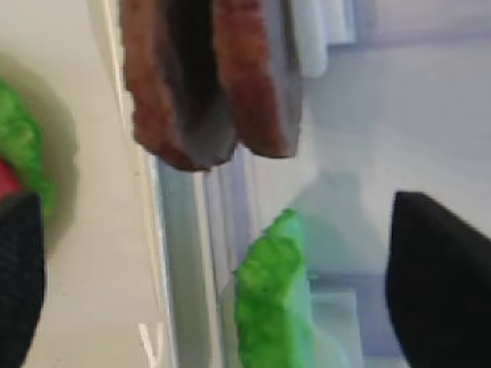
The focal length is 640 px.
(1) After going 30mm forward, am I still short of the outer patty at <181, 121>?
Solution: yep
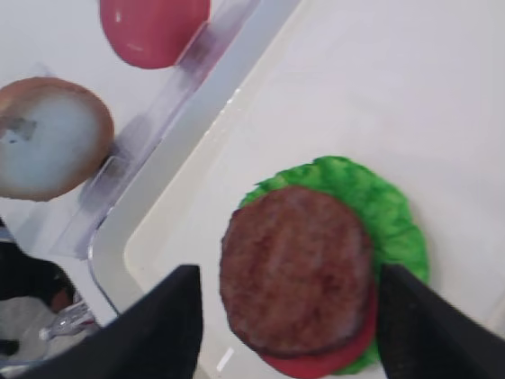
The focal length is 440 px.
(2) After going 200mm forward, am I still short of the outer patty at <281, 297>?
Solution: nope
